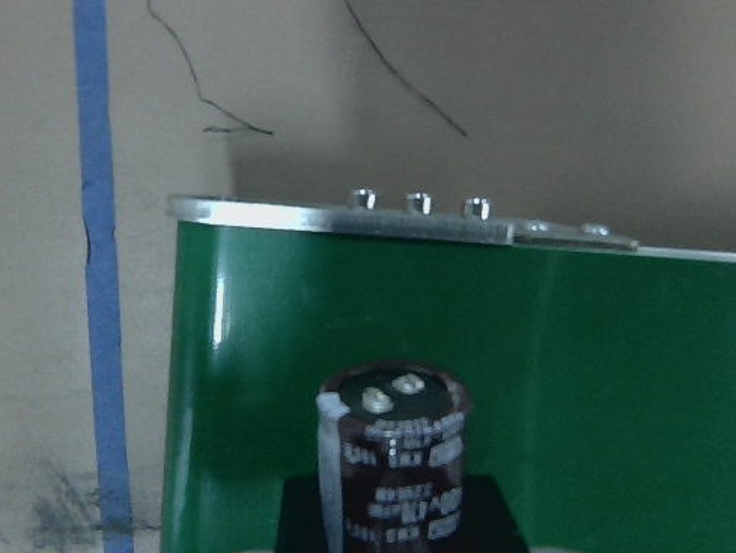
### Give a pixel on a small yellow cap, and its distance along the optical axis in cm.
Not in this picture.

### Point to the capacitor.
(392, 485)

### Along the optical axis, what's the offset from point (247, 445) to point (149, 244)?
5.7 centimeters.

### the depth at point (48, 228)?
22.4 centimeters.

